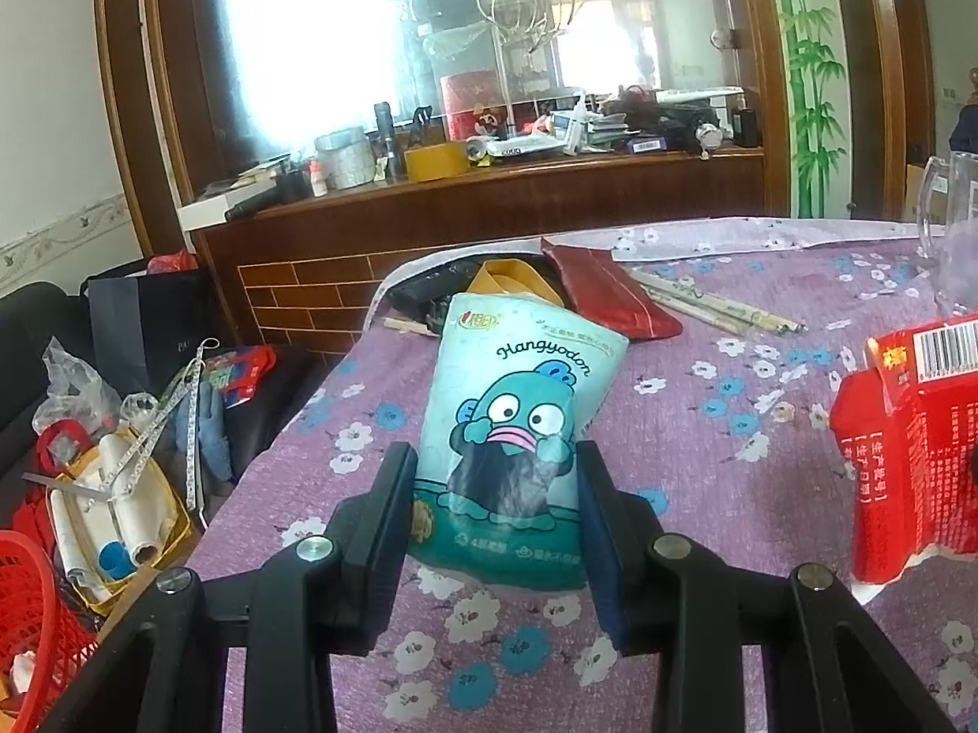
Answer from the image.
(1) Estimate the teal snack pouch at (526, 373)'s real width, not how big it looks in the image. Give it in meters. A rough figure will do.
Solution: 0.04 meters
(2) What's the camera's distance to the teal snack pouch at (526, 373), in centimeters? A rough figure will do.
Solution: 12 centimeters
